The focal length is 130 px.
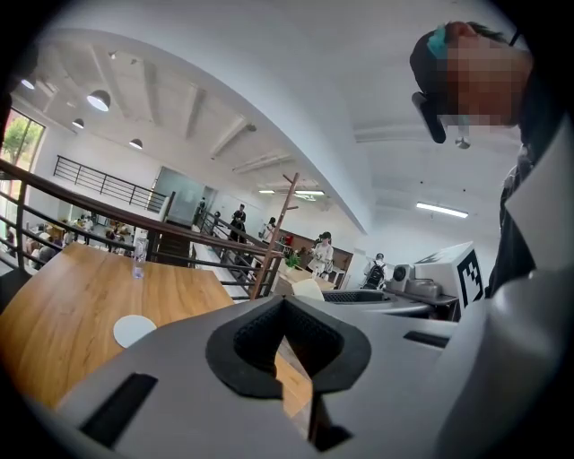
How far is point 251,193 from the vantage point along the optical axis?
6.341 meters

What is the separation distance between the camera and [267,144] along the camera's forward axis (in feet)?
11.688

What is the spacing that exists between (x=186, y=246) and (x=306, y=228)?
15.159 feet

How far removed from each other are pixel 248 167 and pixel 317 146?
13.097ft

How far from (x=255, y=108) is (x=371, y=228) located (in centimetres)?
434.3

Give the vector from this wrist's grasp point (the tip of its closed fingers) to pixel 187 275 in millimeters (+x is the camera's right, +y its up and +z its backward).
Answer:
(-621, -238, -625)

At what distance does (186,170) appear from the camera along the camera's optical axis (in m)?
4.478

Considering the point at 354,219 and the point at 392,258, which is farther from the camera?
the point at 392,258

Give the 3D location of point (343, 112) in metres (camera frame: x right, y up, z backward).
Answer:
(0.996, 1.966, -1.732)

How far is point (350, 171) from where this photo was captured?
2237mm

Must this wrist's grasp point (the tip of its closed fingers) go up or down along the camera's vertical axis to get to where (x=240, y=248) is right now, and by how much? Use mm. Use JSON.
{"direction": "down", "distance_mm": 117}

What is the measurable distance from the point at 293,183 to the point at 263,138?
129.12 inches

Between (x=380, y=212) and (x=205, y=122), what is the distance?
20.485ft

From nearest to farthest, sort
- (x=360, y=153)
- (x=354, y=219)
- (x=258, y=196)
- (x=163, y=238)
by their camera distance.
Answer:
1. (x=360, y=153)
2. (x=354, y=219)
3. (x=163, y=238)
4. (x=258, y=196)

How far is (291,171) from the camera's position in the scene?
434.5 centimetres

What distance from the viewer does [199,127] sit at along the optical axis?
139.05 inches

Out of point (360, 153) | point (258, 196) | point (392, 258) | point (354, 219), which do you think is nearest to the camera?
point (360, 153)

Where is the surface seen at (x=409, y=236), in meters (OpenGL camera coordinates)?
(3.633, -0.180, -3.112)

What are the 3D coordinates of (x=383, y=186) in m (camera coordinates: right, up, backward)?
(2.673, 1.165, -3.091)

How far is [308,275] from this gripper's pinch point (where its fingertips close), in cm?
190.8

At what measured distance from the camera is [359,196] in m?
2.703

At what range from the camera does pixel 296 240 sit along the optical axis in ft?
17.972

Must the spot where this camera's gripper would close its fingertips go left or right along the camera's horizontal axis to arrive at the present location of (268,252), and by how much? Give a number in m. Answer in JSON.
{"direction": "left", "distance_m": 0.121}

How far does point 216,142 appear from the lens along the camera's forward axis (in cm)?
428.0

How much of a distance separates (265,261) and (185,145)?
19.849 feet

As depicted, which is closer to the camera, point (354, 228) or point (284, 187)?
point (354, 228)

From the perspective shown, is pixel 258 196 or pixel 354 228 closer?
pixel 354 228
